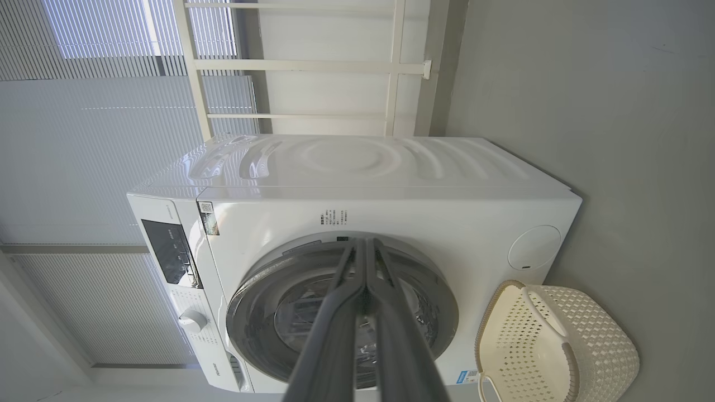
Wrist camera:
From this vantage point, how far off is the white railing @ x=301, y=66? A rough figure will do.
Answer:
Approximately 106 cm.
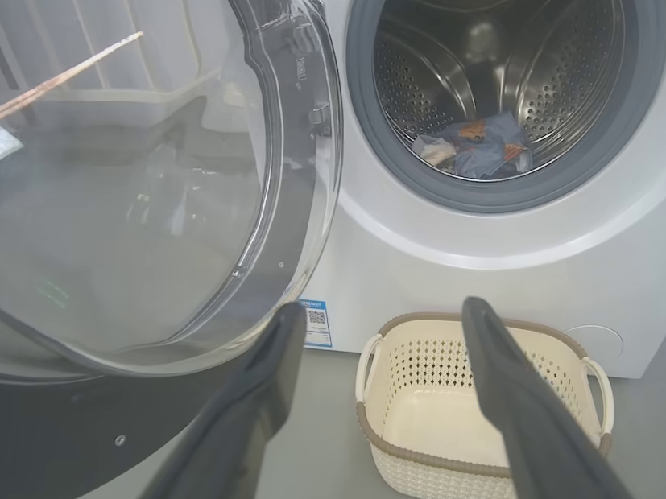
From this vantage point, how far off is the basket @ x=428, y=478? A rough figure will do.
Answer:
Approximately 41 cm.
